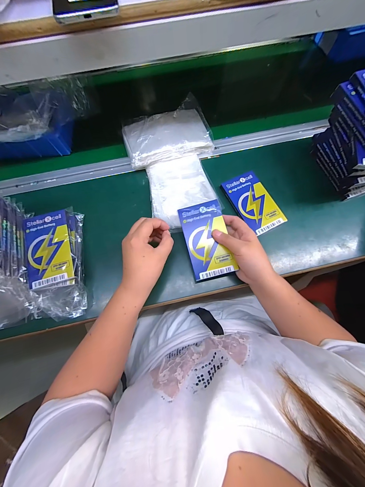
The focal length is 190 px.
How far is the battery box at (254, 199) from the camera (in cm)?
39.6
